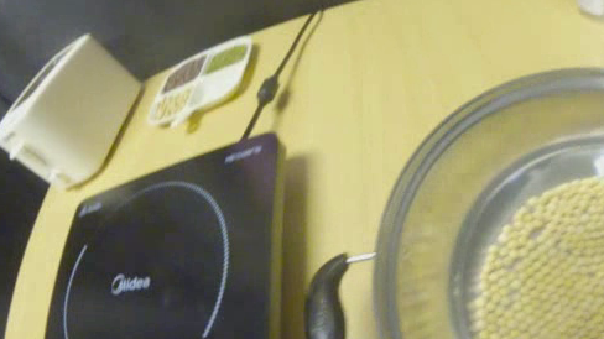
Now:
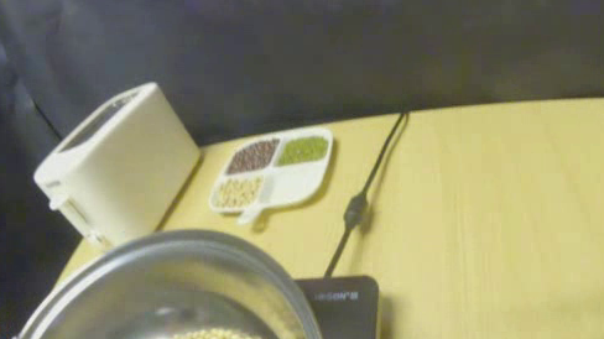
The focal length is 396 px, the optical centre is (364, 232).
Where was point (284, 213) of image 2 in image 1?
[212, 111]
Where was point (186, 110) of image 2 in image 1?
[119, 51]
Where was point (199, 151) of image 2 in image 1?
[140, 84]
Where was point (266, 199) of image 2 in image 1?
[196, 103]
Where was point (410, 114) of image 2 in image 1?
[321, 12]
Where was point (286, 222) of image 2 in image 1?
[214, 117]
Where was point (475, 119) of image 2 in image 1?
[381, 7]
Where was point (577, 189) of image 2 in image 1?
[475, 47]
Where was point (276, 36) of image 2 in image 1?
out of view
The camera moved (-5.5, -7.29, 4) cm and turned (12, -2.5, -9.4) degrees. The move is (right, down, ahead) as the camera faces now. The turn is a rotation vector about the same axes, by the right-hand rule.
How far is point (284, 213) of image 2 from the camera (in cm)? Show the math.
In image 1: (212, 111)
Lens distortion: too large to triangulate
Depth: about 45.7 cm
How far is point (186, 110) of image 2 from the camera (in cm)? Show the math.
In image 1: (119, 51)
Lens distortion: too large to triangulate
Depth: about 55.7 cm
